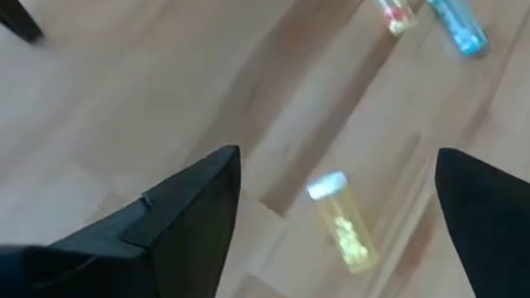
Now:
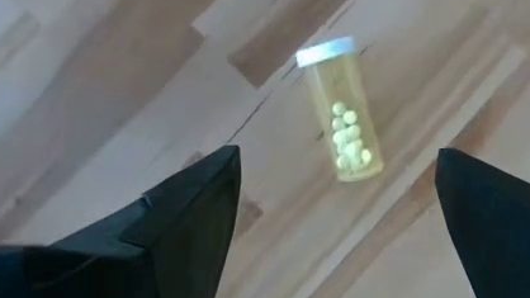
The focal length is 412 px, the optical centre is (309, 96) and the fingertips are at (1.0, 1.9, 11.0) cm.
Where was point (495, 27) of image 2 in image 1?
[425, 147]
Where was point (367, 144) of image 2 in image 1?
[362, 243]
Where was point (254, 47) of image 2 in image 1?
[276, 189]
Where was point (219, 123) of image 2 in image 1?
[259, 247]
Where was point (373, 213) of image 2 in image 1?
[374, 293]
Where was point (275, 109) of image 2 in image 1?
[297, 230]
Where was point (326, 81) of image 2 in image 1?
[330, 203]
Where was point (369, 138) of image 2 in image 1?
[364, 239]
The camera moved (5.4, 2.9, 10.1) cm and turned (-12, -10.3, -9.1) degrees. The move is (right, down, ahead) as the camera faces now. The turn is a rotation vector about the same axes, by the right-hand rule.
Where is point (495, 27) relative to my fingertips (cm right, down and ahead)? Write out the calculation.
Match in image 1: (425, 147)
Lens distortion: small
With the camera's turn undone = (425, 147) rotated by (12, 10.3, 9.1) degrees = (505, 86)
Shift in y = 86 - 27 = 59 px
Pixels from centre = 86 - 96 = -10 px
Depth = (focal length · move down - pixels from centre · move ahead) / shift = (412 · 2.9 - (-10) · 10.1) / 59 = (1194.8 - (-101)) / 59 = 1295.8 / 59 = 22.0 cm
Right of the camera = (x - centre x) · depth / focal length = (495 - 309) · 22.0 / 412 = 9.9 cm
Down from the camera = (y - centre y) · depth / focal length = (27 - 96) · 22.0 / 412 = -3.7 cm
Offset = (right, down, depth) - fingertips = (9.9, -3.7, 22.0) - (1.0, 1.9, 11.0) = (8.9, -5.6, 11.0) cm
Would closing now pinch that exact spot? no
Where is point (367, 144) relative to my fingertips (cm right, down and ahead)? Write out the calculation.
Match in image 1: (362, 243)
Lens distortion: small
With the camera's turn undone = (362, 243) rotated by (12, 10.3, 9.1) degrees = (418, 167)
Shift in x = 418 - 367 = 51 px
Pixels from centre = 418 - 309 = 109 px
Depth = (focal length · move right - pixels from centre · move ahead) / shift = (412 · 5.4 - 109 · 10.1) / 51 = (2224.8 - 1100.9) / 51 = 1123.9 / 51 = 22.0 cm
Right of the camera = (x - centre x) · depth / focal length = (367 - 309) · 22.0 / 412 = 3.1 cm
Down from the camera = (y - centre y) · depth / focal length = (144 - 96) · 22.0 / 412 = 2.6 cm
Offset = (right, down, depth) - fingertips = (3.1, 2.6, 22.0) - (1.0, 1.9, 11.0) = (2.1, 0.7, 11.0) cm
Would closing now pinch that exact spot? no
